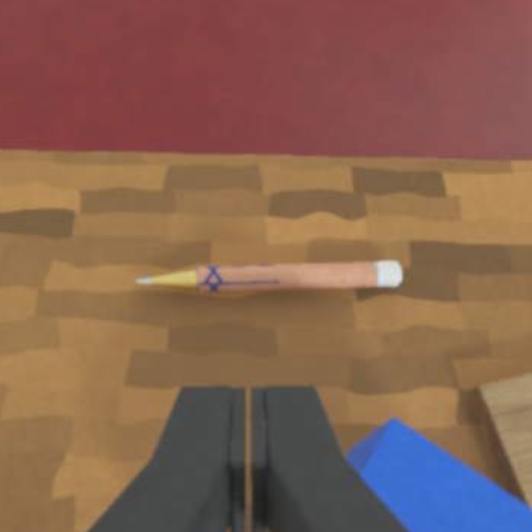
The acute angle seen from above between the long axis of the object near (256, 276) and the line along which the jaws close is 2 degrees.
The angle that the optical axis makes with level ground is 64 degrees.
